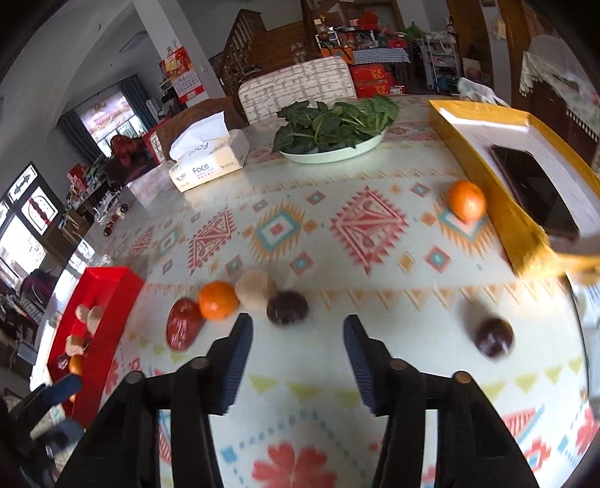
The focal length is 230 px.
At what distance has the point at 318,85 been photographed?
0.634 m

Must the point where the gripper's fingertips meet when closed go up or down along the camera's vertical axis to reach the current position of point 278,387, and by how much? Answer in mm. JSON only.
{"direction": "down", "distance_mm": 50}

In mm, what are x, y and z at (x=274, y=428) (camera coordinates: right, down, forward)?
(-14, 110, 120)

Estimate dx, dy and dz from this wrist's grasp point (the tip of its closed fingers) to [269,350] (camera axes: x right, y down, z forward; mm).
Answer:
(-21, 30, 29)

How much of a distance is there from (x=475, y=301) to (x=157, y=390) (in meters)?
0.188

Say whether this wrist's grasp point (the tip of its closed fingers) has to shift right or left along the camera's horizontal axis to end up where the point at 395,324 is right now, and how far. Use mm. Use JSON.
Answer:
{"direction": "right", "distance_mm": 65}

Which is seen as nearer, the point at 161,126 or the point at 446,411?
the point at 446,411

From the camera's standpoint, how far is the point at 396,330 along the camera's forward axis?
13.7cm

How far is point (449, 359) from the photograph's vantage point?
0.363 ft

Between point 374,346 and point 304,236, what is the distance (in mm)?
146

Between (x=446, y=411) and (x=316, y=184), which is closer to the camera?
(x=446, y=411)

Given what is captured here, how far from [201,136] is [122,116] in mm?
6949

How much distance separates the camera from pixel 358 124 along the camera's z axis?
253mm

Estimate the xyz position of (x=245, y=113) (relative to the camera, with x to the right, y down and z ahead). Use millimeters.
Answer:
(-192, -551, 736)

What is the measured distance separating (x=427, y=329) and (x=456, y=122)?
14.07 inches

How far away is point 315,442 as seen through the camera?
10.7cm

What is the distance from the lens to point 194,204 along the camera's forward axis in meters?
0.352

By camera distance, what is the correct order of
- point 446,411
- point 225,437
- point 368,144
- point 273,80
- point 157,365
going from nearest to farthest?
1. point 446,411
2. point 225,437
3. point 157,365
4. point 368,144
5. point 273,80

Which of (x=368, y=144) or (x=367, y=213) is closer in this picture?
(x=367, y=213)

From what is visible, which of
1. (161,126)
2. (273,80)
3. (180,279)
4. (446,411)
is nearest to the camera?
(446,411)

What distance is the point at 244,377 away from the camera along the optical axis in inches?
5.91

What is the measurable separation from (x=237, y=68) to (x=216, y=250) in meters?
3.831

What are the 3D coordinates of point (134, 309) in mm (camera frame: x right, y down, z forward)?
(-211, 66, 241)

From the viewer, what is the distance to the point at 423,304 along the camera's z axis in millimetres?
140

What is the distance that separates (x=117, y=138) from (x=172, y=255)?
3.815 metres

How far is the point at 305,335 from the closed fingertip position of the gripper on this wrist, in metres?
0.033

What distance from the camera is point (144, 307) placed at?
0.773ft
